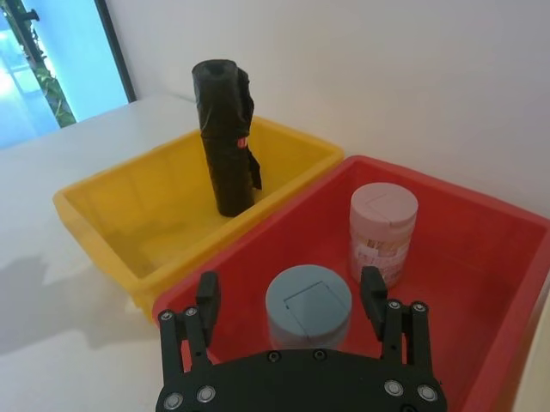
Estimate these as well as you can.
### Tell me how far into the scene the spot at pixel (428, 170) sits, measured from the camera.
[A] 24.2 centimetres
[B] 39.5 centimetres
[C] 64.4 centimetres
B

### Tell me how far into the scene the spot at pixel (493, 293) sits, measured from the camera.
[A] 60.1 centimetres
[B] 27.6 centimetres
B

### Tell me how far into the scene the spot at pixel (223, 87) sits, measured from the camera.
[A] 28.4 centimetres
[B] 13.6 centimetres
A

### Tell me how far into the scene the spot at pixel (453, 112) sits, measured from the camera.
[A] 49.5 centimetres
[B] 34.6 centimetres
B

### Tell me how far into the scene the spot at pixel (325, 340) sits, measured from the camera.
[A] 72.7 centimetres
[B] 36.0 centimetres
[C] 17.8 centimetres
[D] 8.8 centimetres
C

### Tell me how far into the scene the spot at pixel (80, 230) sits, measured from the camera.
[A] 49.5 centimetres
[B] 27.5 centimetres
B

